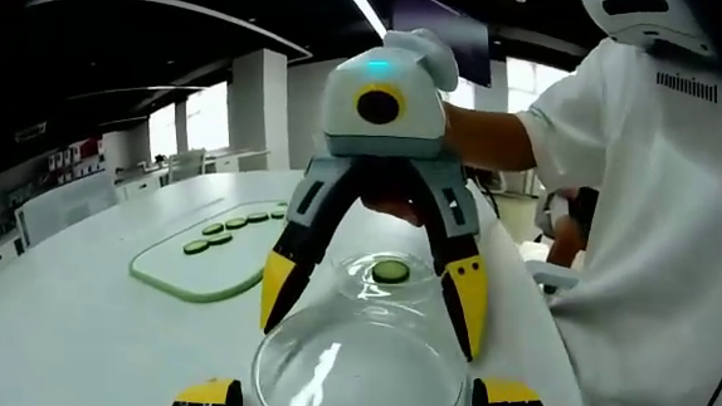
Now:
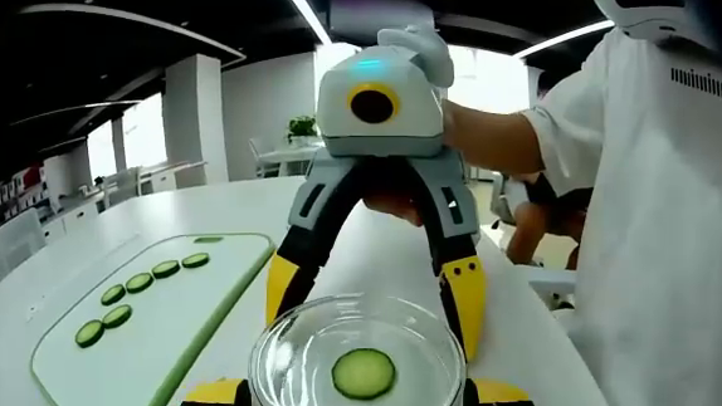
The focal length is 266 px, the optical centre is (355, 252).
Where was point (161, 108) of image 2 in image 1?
[226, 97]
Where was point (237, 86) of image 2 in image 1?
[302, 81]
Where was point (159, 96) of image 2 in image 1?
[224, 84]
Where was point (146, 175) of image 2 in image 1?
[210, 158]
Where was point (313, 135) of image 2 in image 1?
hidden
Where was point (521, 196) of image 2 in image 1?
[562, 210]
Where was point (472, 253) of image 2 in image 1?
moved
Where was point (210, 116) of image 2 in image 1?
[276, 108]
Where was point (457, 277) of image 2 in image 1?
moved
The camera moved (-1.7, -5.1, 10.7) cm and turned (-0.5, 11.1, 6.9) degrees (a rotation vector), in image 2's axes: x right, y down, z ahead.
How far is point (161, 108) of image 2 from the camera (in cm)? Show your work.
Same point in image 1: (226, 97)
Lens distortion: too large to triangulate
Depth ≈ 354.9 cm
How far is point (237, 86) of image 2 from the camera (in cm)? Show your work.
Same point in image 1: (302, 81)
Lens distortion: too large to triangulate
Depth ≈ 414.0 cm
